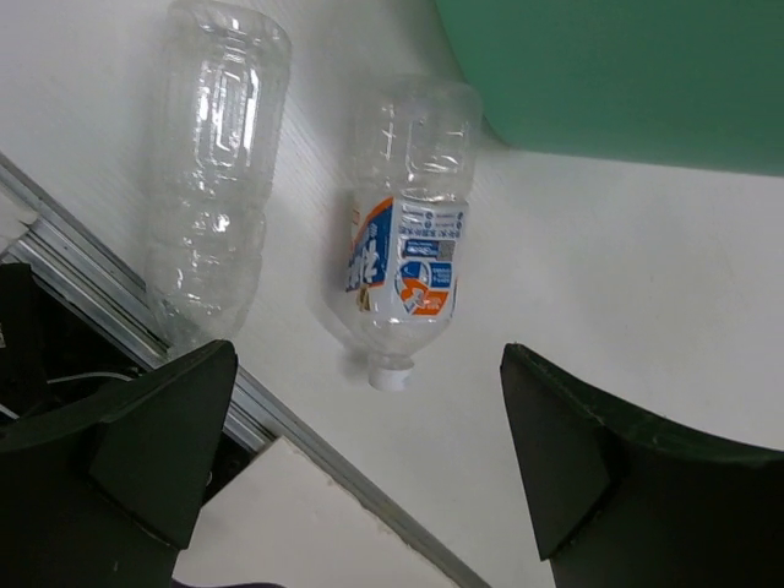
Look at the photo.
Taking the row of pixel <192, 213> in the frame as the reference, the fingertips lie below it.
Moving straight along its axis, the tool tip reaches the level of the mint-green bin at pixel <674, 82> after 3.7 inches.
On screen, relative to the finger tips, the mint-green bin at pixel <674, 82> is higher.
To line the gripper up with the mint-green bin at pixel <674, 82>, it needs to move 4.5 inches right.
